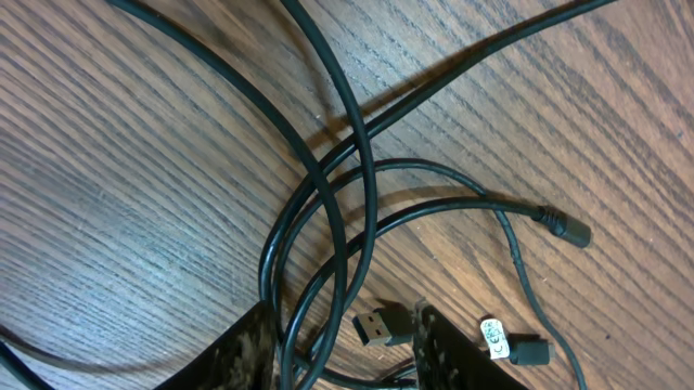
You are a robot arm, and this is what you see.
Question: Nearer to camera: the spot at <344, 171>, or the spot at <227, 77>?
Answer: The spot at <227, 77>

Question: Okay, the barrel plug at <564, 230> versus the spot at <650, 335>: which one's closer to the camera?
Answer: The barrel plug at <564, 230>

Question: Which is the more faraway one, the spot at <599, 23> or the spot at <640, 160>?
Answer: The spot at <640, 160>

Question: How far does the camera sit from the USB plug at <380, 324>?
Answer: Around 0.148m

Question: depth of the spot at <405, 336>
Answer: Around 0.148m

